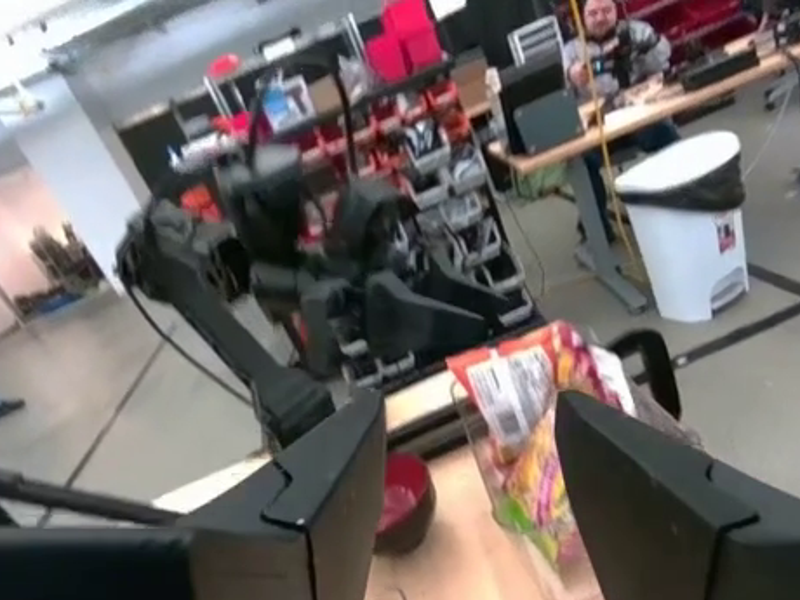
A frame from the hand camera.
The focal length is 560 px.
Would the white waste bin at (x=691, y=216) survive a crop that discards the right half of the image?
no
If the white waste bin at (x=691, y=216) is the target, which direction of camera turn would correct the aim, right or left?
right
